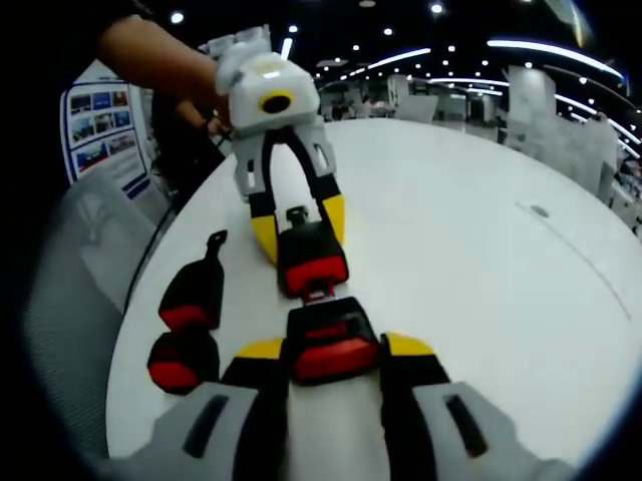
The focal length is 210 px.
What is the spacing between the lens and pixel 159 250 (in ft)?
0.838

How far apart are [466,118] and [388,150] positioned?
5524 mm

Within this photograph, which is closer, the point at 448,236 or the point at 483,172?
the point at 448,236

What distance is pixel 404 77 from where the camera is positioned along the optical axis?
3.941 m

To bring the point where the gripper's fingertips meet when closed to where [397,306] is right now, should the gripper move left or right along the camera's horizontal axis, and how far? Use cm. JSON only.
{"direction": "right", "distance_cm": 4.6}

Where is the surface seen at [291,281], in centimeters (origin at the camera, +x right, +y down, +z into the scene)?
(-2.7, 2.5, 15.2)

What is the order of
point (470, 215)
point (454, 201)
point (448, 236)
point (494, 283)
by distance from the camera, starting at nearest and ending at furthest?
point (494, 283) < point (448, 236) < point (470, 215) < point (454, 201)

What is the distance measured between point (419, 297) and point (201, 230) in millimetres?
299

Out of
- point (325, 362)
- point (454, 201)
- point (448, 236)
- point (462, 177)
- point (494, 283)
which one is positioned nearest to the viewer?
point (325, 362)

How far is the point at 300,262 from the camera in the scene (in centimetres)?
15.0

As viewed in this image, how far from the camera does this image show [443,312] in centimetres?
13.1

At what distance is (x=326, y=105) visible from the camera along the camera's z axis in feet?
15.456

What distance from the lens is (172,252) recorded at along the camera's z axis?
24.5cm

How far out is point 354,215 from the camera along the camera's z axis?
0.251m

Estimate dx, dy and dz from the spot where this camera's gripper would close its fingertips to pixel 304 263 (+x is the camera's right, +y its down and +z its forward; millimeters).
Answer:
(-21, -50, 25)

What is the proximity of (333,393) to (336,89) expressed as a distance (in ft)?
20.355

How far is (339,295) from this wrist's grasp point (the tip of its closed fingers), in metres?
0.042

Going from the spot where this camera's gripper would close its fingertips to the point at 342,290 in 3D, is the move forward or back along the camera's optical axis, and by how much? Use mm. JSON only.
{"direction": "forward", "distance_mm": 37}

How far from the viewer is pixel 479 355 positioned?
9.8 centimetres

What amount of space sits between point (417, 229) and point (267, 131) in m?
0.180

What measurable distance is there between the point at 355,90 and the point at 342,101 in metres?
0.492

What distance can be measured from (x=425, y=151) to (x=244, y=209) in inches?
18.52

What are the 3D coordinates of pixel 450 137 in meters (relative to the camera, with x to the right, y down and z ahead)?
(0.505, -0.450, 0.689)

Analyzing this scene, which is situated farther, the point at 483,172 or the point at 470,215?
the point at 483,172

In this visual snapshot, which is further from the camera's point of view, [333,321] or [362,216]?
[362,216]

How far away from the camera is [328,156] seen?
7.20 inches

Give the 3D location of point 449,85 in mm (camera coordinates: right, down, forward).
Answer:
(3025, -4025, 3494)
